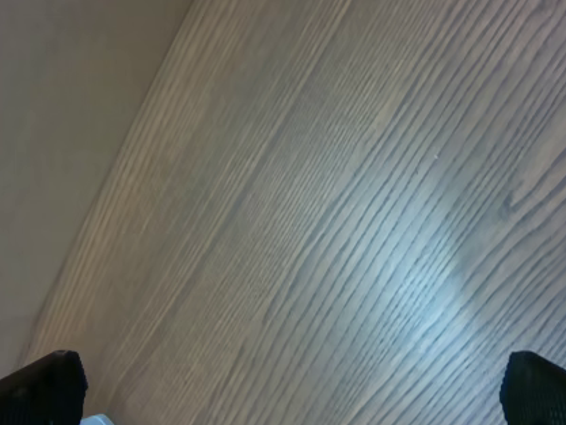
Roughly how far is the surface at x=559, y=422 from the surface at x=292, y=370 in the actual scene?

35.6cm.

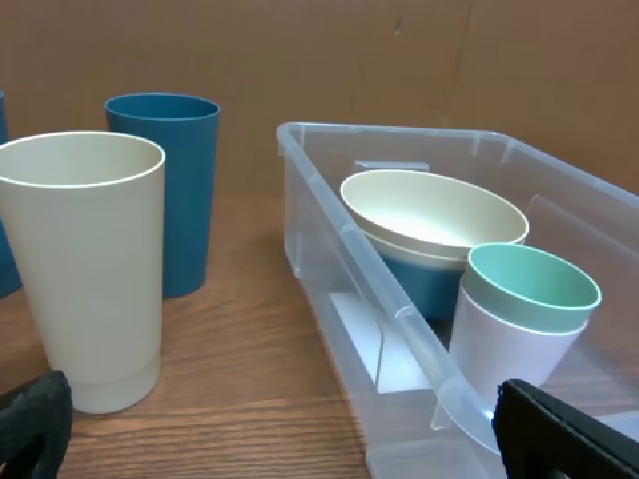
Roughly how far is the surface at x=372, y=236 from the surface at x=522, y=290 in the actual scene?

11.5cm.

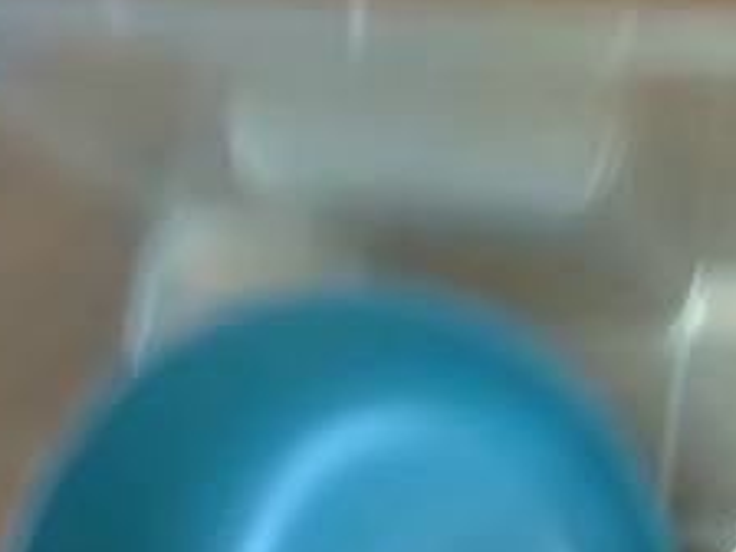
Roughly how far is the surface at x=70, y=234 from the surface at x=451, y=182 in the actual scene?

18.1cm.

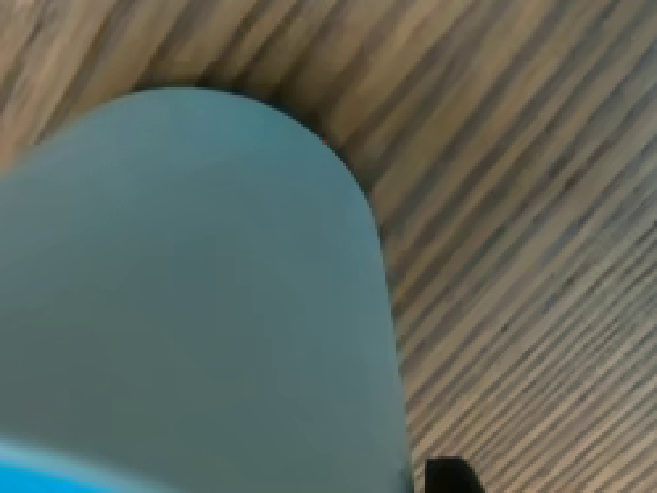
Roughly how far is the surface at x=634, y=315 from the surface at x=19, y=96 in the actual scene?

10.6cm.

